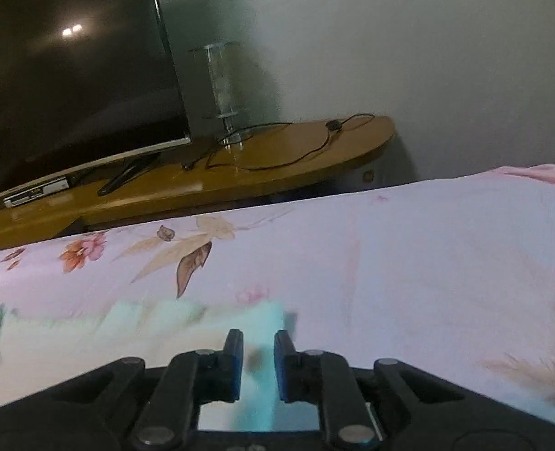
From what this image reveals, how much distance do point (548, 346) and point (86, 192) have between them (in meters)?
0.896

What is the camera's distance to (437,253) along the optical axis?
0.245 m

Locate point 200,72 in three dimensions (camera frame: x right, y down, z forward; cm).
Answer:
(-18.9, -39.1, 79.2)

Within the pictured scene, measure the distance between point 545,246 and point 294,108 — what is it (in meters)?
0.815

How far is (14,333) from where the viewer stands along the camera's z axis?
0.223 m

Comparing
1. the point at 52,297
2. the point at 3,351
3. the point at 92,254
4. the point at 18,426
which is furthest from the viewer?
the point at 92,254

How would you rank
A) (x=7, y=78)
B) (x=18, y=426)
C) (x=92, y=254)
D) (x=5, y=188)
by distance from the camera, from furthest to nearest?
(x=5, y=188) > (x=7, y=78) > (x=92, y=254) > (x=18, y=426)

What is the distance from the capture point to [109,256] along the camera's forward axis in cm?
31.0

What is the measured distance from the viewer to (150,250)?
0.306 metres

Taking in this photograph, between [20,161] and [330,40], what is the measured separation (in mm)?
915

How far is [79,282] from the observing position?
0.914 feet

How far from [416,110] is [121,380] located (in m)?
1.032

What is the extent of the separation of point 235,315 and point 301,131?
28.52 inches

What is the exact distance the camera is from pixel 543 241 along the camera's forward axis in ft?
0.767

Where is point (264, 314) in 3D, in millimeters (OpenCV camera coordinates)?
(-8, 56, 210)

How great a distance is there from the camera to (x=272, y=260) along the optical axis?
267 millimetres

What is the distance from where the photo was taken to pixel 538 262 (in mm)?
213

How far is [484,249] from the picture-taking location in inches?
9.45

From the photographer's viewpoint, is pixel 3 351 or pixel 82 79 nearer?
pixel 3 351

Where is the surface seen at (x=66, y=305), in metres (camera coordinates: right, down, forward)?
(-0.183, 0.066, 0.251)

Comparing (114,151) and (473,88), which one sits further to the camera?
(473,88)

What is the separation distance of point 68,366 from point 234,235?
179 millimetres

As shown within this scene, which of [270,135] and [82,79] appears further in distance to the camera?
[270,135]
